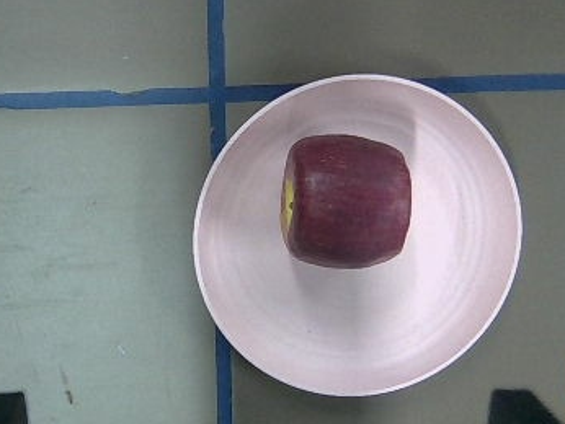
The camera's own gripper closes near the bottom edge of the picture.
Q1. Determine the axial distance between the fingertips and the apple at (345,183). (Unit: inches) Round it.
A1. 10 in

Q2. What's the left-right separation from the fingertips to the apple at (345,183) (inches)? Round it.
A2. Right: 2 in

